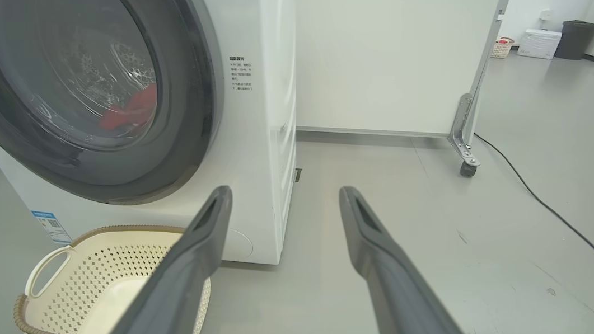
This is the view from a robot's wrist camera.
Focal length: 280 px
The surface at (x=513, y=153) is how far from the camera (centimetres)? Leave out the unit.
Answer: 113.4
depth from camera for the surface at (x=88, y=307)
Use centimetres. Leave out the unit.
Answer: 49.6
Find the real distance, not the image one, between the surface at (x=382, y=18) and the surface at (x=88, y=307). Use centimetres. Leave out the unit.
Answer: 112.8
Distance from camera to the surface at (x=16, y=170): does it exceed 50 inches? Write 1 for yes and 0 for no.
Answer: 0
